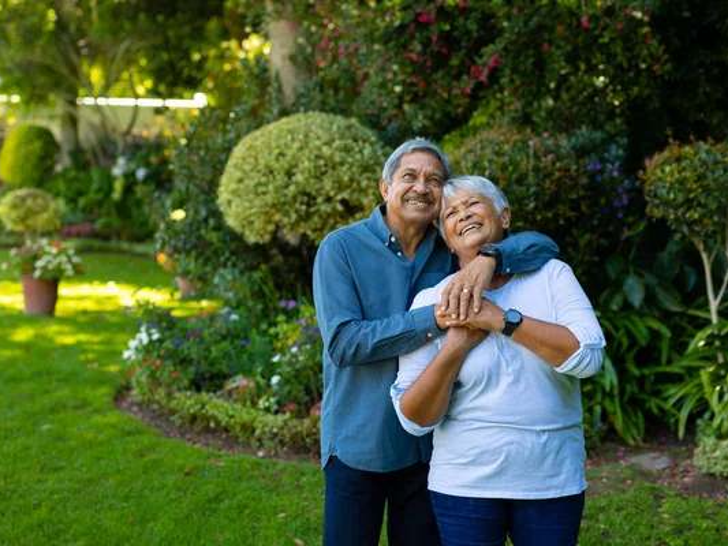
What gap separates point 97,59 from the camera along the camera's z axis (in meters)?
18.3

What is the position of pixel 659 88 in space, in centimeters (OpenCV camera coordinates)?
(225, -141, 633)

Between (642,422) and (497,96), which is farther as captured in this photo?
(497,96)

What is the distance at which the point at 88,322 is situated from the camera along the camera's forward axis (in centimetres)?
927

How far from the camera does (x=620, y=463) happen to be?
4825mm

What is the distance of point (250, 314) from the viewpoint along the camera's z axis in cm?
669

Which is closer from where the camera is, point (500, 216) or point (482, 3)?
point (500, 216)

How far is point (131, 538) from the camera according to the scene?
3.96 m

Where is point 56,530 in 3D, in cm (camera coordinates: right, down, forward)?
(-149, 124, 405)

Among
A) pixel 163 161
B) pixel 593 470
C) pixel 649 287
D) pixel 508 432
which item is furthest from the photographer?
pixel 163 161

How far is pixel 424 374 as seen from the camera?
2.10m

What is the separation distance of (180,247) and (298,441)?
295cm

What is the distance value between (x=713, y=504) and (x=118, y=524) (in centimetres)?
294

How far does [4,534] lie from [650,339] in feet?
13.1

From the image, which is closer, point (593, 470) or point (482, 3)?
point (593, 470)

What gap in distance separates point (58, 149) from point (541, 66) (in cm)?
1537

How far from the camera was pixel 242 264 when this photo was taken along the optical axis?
7177 millimetres

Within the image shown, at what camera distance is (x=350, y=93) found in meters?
7.86

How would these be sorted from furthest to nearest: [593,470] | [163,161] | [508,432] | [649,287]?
[163,161], [649,287], [593,470], [508,432]

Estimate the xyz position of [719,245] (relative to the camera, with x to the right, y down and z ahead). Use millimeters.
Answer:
(2139, -169, 4987)

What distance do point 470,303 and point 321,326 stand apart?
1.64 ft

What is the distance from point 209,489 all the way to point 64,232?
44.7ft

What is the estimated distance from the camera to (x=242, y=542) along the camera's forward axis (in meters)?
3.92
